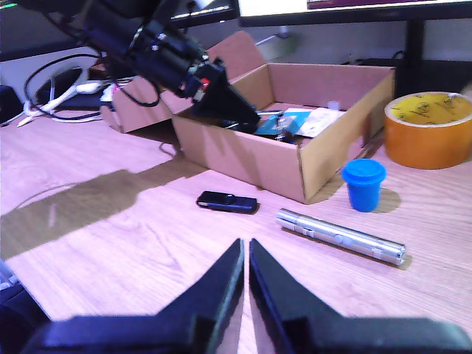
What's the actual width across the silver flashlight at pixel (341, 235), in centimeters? The silver flashlight at pixel (341, 235): about 1.8cm.
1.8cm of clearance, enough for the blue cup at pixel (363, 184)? Nope.
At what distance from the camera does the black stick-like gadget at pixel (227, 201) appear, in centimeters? About 36.0cm.
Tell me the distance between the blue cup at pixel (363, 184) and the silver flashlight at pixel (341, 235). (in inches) That's roughly 2.0in.
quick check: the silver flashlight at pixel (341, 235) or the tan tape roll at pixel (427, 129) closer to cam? The silver flashlight, by the look of it.
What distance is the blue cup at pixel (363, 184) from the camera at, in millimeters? Around 294mm.
